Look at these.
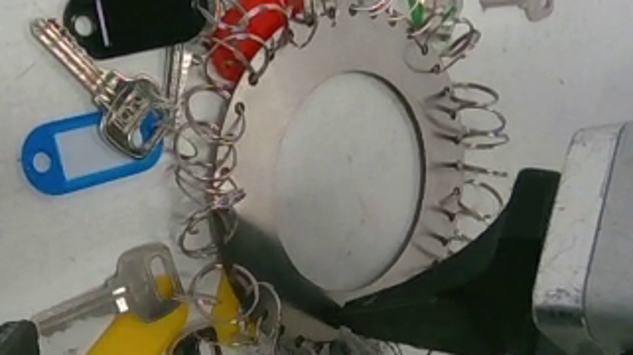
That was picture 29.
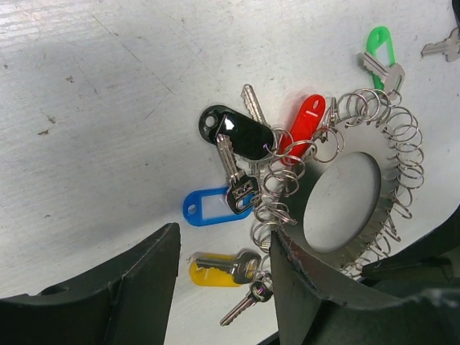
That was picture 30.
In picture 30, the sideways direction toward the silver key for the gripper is right.
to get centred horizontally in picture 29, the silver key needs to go right.
